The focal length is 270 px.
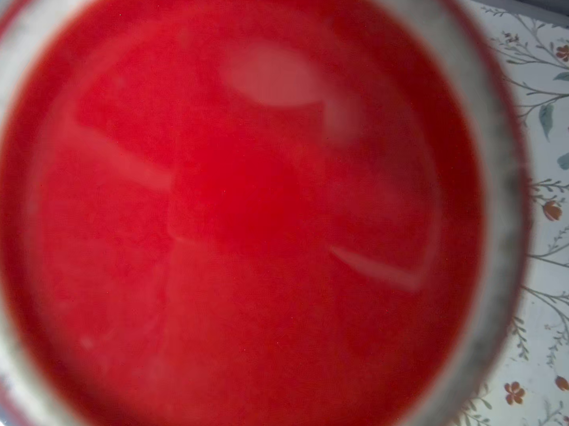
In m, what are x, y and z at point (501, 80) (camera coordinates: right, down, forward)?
(0.203, -0.119, 0.285)

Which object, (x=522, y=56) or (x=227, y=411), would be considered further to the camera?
(x=522, y=56)

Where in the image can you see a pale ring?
(239,211)

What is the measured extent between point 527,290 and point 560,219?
0.219 ft

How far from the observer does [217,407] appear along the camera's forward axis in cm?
7.0

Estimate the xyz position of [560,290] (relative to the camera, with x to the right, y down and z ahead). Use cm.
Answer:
(23.0, 6.1, 26.8)

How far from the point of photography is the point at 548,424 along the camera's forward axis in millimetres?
254

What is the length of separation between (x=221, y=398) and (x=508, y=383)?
11.15 inches

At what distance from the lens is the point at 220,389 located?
71mm

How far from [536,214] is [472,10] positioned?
194 mm

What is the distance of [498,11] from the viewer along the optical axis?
11.55 inches

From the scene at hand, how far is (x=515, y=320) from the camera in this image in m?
0.262

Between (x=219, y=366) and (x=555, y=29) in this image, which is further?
(x=555, y=29)

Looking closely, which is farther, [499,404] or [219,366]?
[499,404]

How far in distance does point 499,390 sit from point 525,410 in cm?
2.3

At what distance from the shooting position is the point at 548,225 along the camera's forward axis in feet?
0.899

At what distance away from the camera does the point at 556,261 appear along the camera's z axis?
271mm

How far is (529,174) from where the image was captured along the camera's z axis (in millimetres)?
277
